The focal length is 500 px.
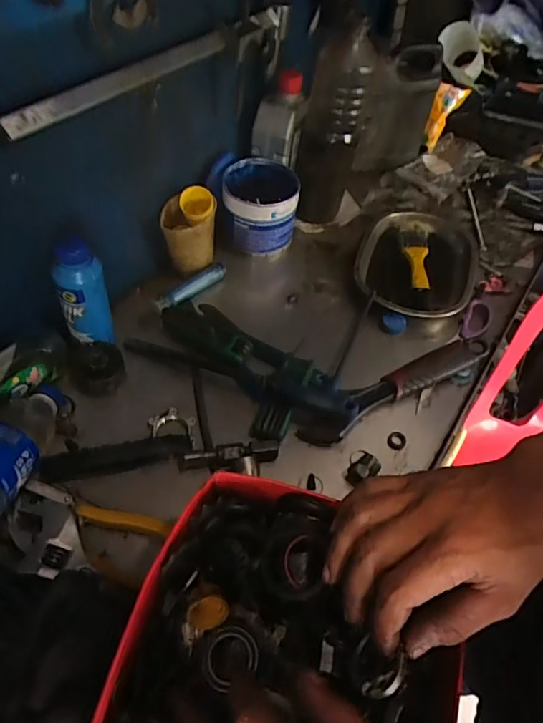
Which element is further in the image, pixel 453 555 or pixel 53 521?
pixel 53 521

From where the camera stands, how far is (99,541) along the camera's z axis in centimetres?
45.4

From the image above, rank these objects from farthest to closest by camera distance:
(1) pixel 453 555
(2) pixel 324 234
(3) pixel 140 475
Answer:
(2) pixel 324 234 → (3) pixel 140 475 → (1) pixel 453 555

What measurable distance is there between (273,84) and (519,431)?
0.814m

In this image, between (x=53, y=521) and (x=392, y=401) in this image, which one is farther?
(x=392, y=401)

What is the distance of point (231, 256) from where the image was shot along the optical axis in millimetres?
679

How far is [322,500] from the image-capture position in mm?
366

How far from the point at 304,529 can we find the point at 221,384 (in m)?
0.238

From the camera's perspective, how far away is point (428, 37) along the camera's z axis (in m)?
1.219

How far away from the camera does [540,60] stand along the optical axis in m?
0.994

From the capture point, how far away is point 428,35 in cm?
121.1

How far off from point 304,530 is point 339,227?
506 millimetres

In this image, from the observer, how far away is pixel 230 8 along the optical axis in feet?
1.900

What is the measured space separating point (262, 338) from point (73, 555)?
1.031 ft

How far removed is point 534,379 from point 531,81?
709mm

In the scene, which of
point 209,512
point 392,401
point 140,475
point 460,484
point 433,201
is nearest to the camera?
point 460,484

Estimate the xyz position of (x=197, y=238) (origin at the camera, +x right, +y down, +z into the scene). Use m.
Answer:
(-0.091, -0.151, 0.607)

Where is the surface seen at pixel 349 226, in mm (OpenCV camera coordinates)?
(118, -204, 747)

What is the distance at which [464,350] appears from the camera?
58.4 cm

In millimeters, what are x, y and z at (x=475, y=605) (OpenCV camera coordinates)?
(120, 144, 294)

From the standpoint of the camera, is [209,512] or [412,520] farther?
[209,512]

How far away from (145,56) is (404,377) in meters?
0.417

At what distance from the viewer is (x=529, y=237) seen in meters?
0.754
